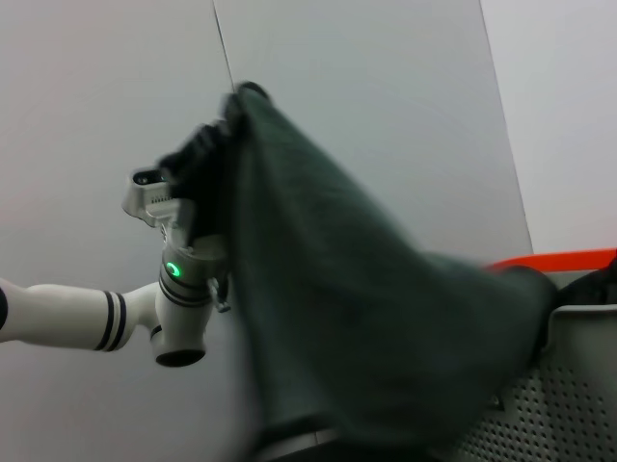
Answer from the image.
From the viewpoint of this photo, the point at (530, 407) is 52.5 cm away.
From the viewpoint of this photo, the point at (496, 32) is 91.7 cm away.
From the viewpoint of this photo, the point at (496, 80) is 93.6 cm away.
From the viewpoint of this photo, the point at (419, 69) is 90.5 cm away.
